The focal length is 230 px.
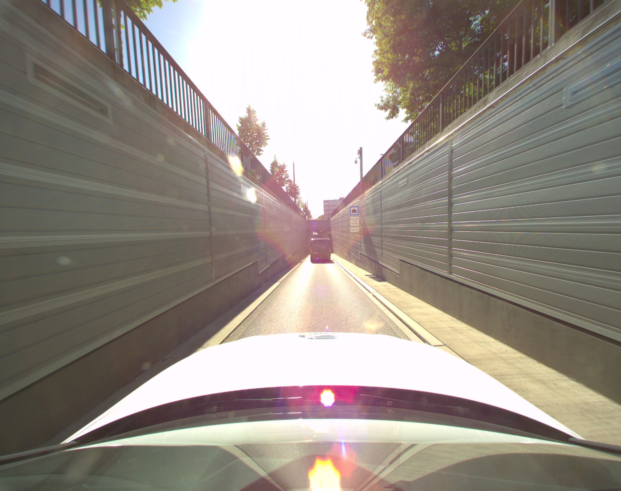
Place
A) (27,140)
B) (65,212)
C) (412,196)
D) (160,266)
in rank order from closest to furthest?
(27,140)
(65,212)
(160,266)
(412,196)

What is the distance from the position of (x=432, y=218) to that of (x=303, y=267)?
38.2 feet

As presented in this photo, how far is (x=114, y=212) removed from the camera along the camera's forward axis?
249 centimetres

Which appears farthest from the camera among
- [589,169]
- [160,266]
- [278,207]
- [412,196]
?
[278,207]

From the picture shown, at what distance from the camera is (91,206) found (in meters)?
2.24

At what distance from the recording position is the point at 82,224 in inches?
84.4

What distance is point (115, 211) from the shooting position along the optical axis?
8.21 ft

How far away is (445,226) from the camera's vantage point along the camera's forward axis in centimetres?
488

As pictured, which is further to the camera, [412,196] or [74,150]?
[412,196]

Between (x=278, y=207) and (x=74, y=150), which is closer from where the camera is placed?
(x=74, y=150)

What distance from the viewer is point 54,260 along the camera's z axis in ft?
6.25

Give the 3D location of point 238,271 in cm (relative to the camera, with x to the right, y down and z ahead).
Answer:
(-208, 74, 628)

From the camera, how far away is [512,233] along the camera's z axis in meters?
3.18

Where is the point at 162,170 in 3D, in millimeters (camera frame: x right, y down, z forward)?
(-2189, -1042, 3336)

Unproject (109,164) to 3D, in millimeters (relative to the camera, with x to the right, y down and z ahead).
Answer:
(-2150, -825, 2436)

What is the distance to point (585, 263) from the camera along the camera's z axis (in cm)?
233

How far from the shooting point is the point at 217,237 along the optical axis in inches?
201

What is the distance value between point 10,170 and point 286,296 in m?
6.06

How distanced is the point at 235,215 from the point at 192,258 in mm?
2410

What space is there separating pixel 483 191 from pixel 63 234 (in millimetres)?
5213

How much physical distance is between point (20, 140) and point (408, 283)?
7.45 metres

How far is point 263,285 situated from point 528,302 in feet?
24.6

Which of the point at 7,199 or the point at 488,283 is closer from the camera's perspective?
the point at 7,199
